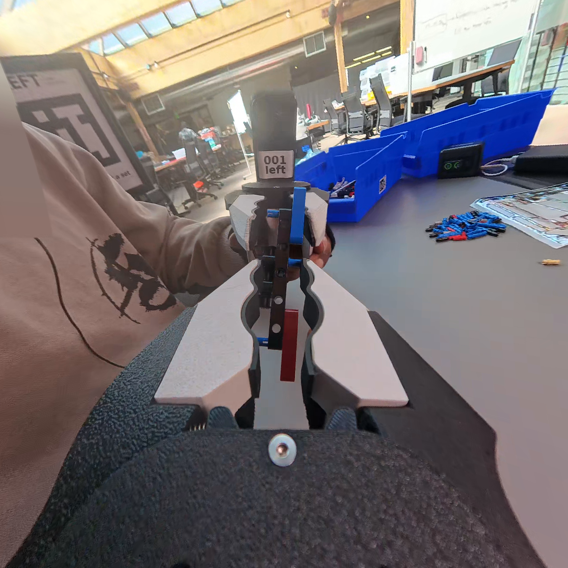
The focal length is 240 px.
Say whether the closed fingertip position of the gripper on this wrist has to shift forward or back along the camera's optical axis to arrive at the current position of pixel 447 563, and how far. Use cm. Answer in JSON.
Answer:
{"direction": "back", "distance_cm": 11.6}

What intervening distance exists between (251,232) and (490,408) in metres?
0.21

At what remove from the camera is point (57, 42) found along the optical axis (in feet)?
12.58

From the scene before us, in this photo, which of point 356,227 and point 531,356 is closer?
point 531,356

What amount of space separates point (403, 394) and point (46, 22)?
663.6 centimetres

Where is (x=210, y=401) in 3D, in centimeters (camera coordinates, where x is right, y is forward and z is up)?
(-2.0, 6.3, -3.1)

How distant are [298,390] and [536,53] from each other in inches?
252.57

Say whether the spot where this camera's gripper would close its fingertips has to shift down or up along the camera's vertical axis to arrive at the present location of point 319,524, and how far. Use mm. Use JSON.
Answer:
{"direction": "down", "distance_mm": 55}

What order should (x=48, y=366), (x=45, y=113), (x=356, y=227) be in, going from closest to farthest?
(x=48, y=366)
(x=356, y=227)
(x=45, y=113)

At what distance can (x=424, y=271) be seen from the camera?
30.3cm

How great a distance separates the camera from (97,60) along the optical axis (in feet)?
16.25

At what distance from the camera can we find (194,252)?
39.2cm

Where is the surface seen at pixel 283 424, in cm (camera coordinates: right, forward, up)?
(0.0, 19.8, -11.7)

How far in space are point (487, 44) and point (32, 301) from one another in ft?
11.45

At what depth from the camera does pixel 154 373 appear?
69 millimetres

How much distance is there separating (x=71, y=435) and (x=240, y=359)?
0.20 m

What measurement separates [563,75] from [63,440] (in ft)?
20.32

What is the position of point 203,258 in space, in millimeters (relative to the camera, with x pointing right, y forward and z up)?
(-130, 389, 42)

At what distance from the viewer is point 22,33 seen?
3.71m

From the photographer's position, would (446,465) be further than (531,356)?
No

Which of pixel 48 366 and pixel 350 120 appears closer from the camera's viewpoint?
pixel 48 366

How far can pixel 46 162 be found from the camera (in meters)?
0.26

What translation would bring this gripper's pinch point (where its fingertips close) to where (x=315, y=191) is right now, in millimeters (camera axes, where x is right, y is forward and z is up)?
(31, 78, 75)

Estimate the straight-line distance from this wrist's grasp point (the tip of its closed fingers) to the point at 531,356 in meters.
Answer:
0.21

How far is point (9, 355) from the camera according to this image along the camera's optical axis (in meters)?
0.16

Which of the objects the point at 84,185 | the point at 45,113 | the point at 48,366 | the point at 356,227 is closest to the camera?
the point at 48,366

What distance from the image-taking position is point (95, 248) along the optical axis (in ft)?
0.89
